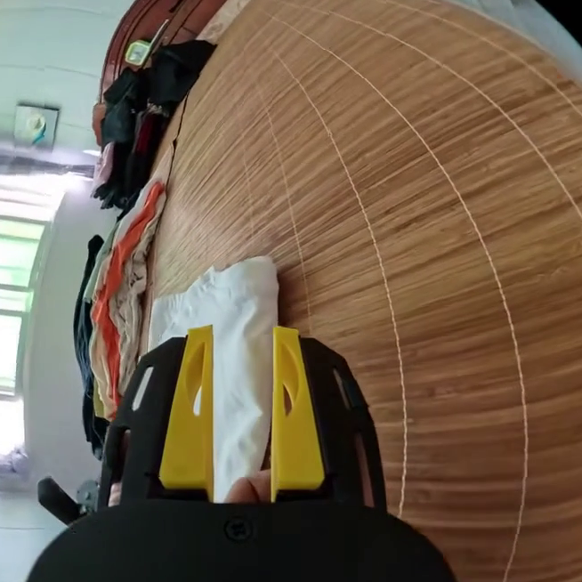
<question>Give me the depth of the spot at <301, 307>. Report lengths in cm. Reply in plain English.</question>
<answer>From the viewpoint of this photo, the spot at <301, 307> is 24.1 cm away.</answer>
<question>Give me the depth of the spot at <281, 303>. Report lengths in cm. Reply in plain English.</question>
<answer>From the viewpoint of this photo, the spot at <281, 303> is 26.1 cm away.</answer>
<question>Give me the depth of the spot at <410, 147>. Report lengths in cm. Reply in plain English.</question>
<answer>From the viewpoint of this photo, the spot at <410, 147> is 19.2 cm away.</answer>
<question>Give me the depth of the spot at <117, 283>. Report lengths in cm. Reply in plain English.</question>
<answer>From the viewpoint of this photo, the spot at <117, 283> is 70.4 cm away.</answer>
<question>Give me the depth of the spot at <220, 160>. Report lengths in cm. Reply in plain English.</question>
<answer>From the viewpoint of this photo, the spot at <220, 160> is 47.5 cm away.</answer>
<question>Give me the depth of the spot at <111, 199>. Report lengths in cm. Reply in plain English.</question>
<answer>From the viewpoint of this photo, the spot at <111, 199> is 126.1 cm away.</answer>
